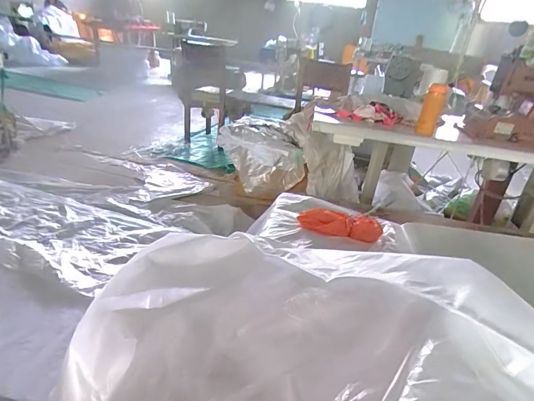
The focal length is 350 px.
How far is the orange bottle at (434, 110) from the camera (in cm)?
124.7
